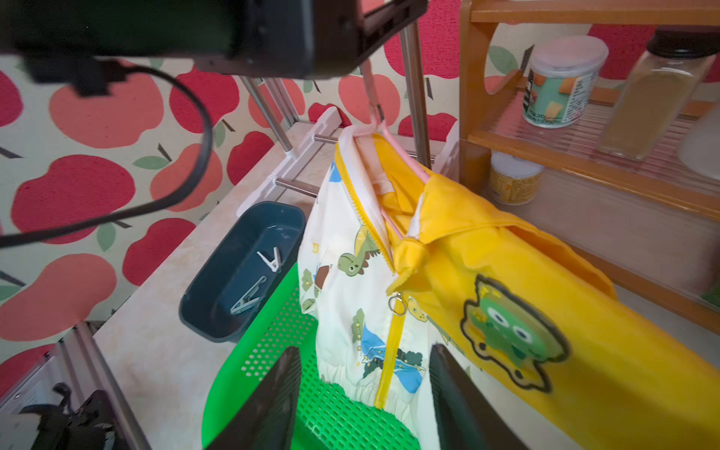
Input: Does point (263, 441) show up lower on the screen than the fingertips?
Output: Yes.
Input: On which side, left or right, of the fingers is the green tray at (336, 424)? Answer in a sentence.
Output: Aligning the TCP with the green tray requires a shift to the left.
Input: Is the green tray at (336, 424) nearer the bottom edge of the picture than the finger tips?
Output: Yes.
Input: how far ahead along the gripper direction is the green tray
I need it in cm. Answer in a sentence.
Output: The approach depth from the fingertips to the green tray is about 11.6 cm.
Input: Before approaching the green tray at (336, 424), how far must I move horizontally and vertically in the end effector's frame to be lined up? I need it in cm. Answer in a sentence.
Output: Aligning the claw with the green tray at (336, 424) in gripper coordinates takes 3.5 cm to the left and 28.1 cm down.
